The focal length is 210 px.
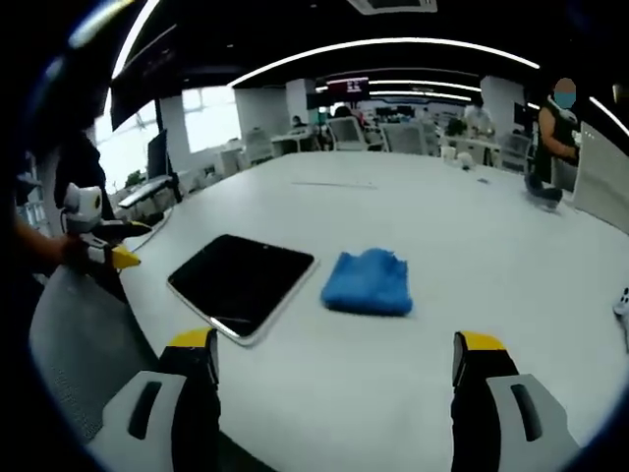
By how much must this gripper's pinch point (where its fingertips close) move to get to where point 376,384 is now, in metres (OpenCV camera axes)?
(0.032, 0.067, 0.014)

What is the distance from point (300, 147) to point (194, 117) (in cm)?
305.7

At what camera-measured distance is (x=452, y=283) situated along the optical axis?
0.23m

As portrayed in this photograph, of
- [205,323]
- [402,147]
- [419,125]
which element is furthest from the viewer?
[402,147]

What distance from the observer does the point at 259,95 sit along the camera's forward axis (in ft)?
16.34

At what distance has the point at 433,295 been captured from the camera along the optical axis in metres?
0.22

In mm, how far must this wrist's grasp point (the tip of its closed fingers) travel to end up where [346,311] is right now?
93

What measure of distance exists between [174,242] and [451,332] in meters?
0.56

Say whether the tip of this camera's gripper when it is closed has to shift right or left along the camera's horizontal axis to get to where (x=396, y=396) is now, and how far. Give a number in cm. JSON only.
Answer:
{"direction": "right", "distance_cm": 4.7}

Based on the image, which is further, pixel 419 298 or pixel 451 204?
pixel 451 204

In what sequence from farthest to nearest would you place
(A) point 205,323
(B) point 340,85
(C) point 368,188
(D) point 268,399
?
(B) point 340,85, (C) point 368,188, (A) point 205,323, (D) point 268,399

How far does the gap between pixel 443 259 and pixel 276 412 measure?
0.924 feet

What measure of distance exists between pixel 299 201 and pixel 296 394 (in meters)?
0.44

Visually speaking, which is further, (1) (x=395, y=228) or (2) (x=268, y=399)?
(1) (x=395, y=228)

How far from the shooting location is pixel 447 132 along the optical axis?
93.39 inches

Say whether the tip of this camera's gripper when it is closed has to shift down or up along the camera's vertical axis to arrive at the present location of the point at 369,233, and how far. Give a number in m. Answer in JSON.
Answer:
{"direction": "up", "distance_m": 0.069}

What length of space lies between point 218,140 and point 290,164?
4.91m

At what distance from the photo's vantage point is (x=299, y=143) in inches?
140.68

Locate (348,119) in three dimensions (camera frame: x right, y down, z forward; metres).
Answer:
(0.232, -1.280, 1.902)

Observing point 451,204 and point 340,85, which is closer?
point 451,204

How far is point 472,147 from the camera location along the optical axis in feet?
6.55

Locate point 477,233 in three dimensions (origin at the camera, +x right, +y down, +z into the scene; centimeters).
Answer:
(27.9, -1.4, 31.0)

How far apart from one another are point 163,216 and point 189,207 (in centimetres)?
11.3

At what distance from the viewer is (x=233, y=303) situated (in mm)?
233

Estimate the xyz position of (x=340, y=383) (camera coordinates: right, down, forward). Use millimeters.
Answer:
(12, 122, 147)

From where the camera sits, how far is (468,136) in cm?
235.3

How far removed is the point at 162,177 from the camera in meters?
0.69
